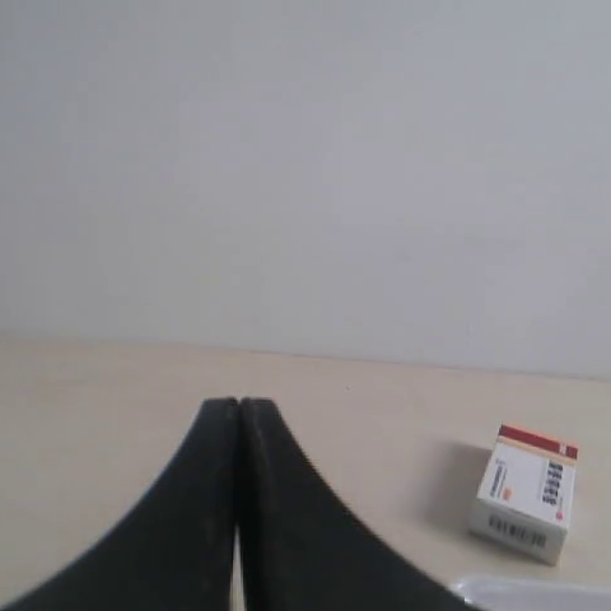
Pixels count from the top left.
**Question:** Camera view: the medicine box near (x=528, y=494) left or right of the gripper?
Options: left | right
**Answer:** right

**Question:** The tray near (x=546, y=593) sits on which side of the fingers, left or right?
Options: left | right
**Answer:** right

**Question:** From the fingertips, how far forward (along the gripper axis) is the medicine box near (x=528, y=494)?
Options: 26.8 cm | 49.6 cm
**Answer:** 26.8 cm

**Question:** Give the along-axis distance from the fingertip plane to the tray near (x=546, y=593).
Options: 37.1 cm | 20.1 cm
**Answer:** 20.1 cm

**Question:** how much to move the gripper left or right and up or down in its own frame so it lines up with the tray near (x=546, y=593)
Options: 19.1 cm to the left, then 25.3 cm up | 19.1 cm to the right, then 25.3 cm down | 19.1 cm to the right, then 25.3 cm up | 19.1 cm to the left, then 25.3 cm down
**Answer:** 19.1 cm to the right, then 25.3 cm down

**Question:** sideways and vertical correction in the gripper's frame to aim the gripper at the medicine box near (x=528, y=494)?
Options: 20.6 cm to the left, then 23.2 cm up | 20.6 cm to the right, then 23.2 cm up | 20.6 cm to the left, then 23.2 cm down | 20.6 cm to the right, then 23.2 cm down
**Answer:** 20.6 cm to the right, then 23.2 cm down

